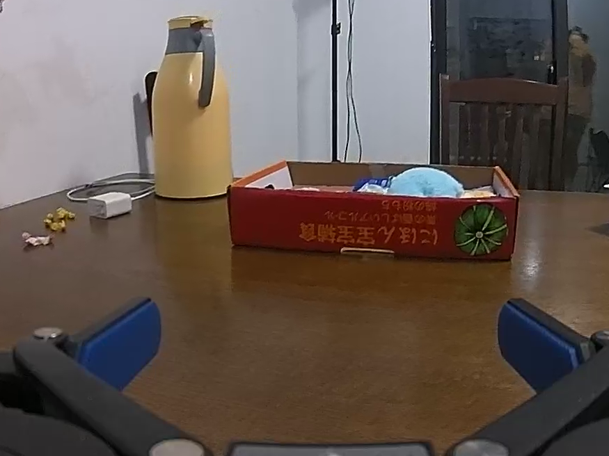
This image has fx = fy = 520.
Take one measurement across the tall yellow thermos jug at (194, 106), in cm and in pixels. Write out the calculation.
Actual size ≈ 13.3 cm
Edge pixels: (152, 109), (229, 105)
Size in pixels = sqrt((229 - 152)^2 + (109 - 105)^2) = 77 px
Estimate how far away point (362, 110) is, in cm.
227.0
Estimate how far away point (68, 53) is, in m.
0.926
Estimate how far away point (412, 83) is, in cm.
221.5
